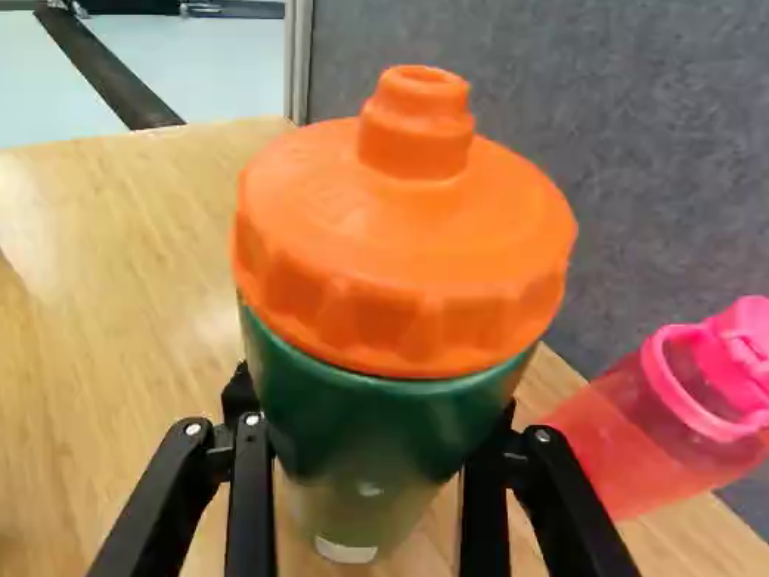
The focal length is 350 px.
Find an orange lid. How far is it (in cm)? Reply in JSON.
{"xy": [346, 229], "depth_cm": 5.5}
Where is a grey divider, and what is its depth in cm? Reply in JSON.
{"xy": [638, 45], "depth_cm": 22.9}
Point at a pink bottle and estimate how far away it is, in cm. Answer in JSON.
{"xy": [690, 412], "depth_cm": 12.4}
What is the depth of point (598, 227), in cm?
28.9
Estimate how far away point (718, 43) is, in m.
0.199
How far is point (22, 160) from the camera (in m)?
0.387
